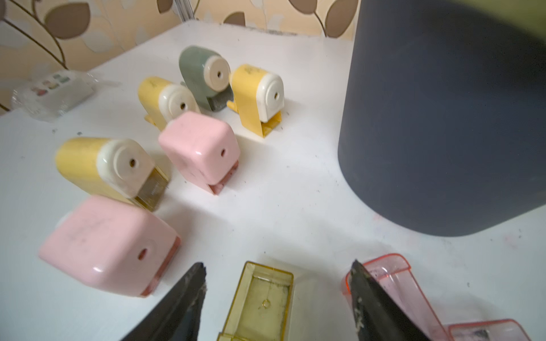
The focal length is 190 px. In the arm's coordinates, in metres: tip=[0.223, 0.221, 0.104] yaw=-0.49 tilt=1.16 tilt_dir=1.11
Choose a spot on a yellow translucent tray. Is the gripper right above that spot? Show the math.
Yellow translucent tray: at (266, 301)
Going straight down, the gripper lands at: (286, 303)
Gap right in the picture ≈ -0.017 m
Gap up in the picture ≈ 0.001 m
Picture right, in the arm's axes = (cos(yaw), sin(yaw)) = (cos(-0.49), sin(-0.49)) = (0.882, -0.471)
Picture up, in the arm's axes = (-sin(yaw), cos(yaw)) = (0.471, 0.882)
Move = gap right * picture right + gap up * picture up = -0.017 * (0.882, -0.471) + 0.001 * (0.471, 0.882) = (-0.015, 0.009) m
Goal = tip + move = (0.223, 0.221) + (-0.015, 0.009) = (0.208, 0.230) m
Distance to move = sqrt((-0.015)^2 + 0.009^2) = 0.017 m
Lined up (within 0.02 m)? 0.017 < 0.02, so yes
